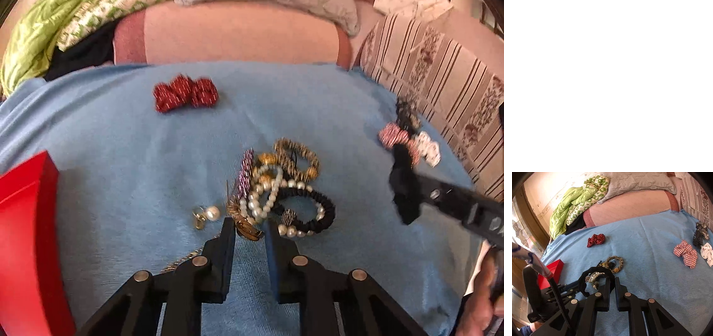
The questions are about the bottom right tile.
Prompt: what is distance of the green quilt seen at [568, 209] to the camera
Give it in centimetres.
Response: It's 56.1cm away.

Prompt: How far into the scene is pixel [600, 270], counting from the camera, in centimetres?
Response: Depth: 11.7cm.

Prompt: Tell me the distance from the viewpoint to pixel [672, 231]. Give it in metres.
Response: Around 0.235m.

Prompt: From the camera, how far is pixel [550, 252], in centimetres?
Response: I'd estimate 50.1cm.

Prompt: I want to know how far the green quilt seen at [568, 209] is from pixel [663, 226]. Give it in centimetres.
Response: That's roughly 79.6cm.

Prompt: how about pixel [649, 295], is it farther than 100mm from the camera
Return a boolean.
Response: true

